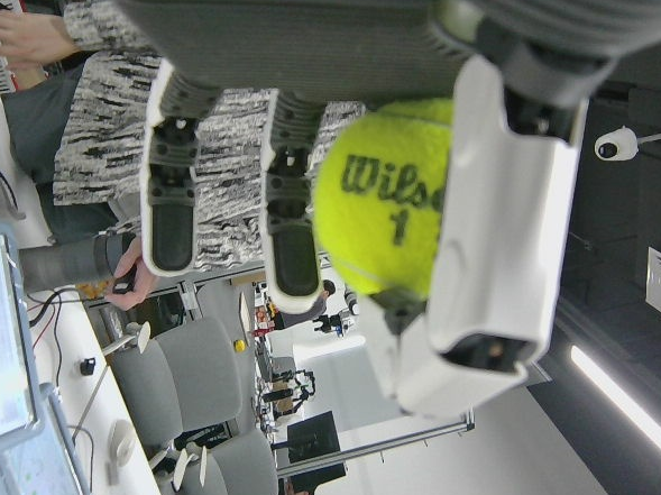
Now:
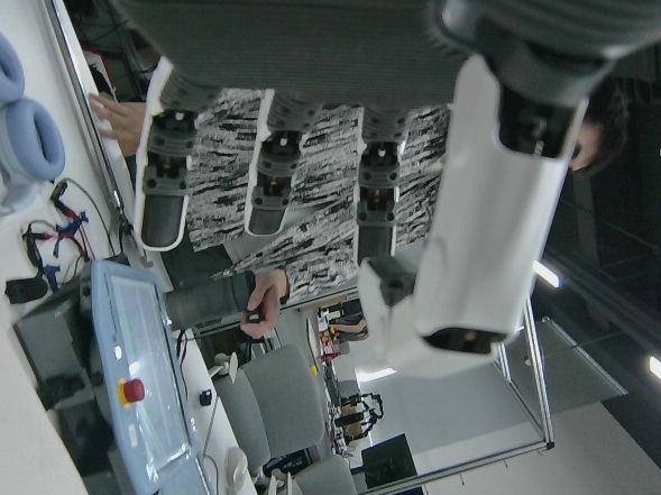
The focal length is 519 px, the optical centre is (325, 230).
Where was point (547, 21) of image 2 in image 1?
on the gripper
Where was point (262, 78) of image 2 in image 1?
on the gripper
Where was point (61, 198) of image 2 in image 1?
out of view
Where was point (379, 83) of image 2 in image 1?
on the gripper
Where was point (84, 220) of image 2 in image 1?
out of view
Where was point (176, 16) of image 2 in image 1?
on the gripper
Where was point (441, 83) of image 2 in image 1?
on the gripper
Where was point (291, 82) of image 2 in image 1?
on the gripper
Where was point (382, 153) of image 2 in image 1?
moved
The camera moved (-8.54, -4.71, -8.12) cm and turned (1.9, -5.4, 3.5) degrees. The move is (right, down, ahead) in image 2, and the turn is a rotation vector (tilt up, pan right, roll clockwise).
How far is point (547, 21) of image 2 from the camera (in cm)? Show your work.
In image 1: it moves with the camera, so can't triangulate
Depth ≈ 6.0 cm
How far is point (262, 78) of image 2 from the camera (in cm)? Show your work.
In image 1: it moves with the camera, so can't triangulate
Depth ≈ 8.9 cm
